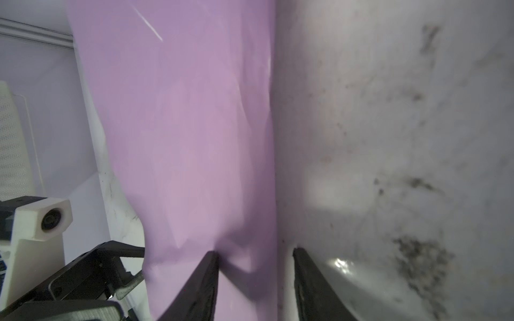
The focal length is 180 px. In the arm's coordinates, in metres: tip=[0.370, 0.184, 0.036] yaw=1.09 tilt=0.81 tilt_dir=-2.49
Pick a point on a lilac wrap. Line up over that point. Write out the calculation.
Lilac wrap: at (175, 59)
Spot straight below the gripper: (272, 242)
Error right in the picture ~ -0.021 m
Error up in the picture ~ 0.090 m
Picture right, in the arm's axes = (cos(yaw), sin(yaw)) = (cos(1.09), sin(1.09)) = (0.462, 0.887)
Picture up, in the arm's axes = (-sin(yaw), cos(yaw)) = (-0.887, 0.462)
Move = error right * picture right + error up * picture up = -0.021 * (0.462, 0.887) + 0.090 * (-0.887, 0.462) = (-0.090, 0.023) m
Goal = tip + move = (0.370, 0.184) + (-0.090, 0.023) = (0.280, 0.207) m
Distance to move = sqrt((-0.090)**2 + 0.023**2) = 0.093 m
Lined up already (within 0.02 m)? 0.093 >= 0.02, so no
